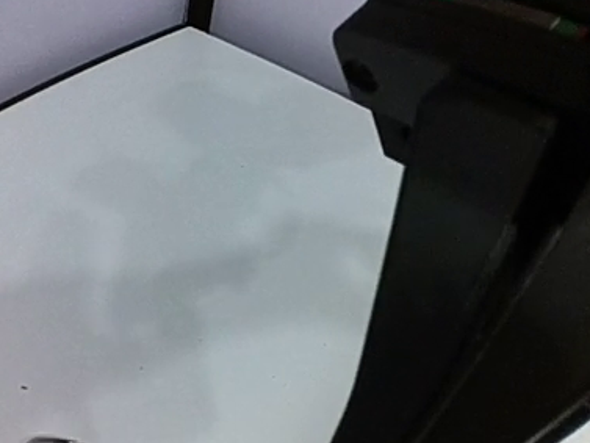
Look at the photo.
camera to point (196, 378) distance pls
36.8 cm.
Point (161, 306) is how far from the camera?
40.5 cm.
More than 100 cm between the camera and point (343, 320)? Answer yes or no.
No.
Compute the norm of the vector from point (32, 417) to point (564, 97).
36.2 cm.
